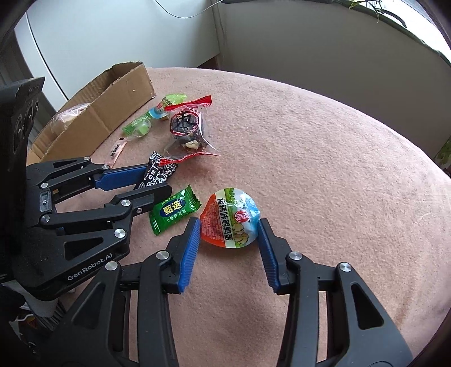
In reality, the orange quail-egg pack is 1.6 inches wide.
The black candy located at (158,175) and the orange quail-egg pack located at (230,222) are 3.2 inches apart.
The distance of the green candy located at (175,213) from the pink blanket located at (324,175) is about 5.2 inches.
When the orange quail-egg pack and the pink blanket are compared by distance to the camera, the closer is the orange quail-egg pack.
